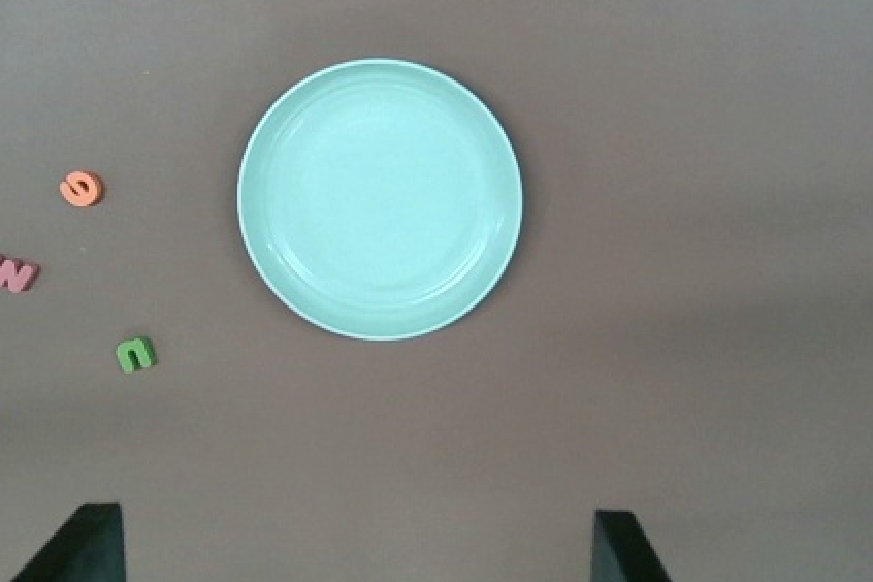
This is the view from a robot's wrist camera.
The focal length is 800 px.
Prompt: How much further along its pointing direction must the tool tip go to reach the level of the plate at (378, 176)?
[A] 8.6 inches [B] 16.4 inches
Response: B

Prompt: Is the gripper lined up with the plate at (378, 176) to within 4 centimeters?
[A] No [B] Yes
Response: A

